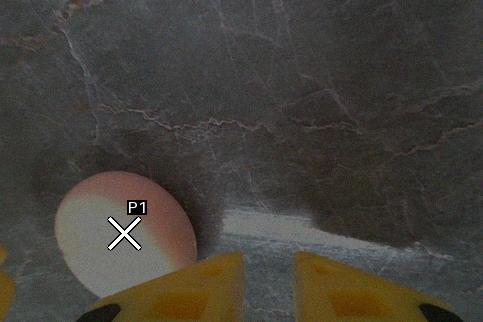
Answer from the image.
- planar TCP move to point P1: left by 4.3 centimeters / up by 0.3 centimeters
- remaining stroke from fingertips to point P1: 0.9 centimeters
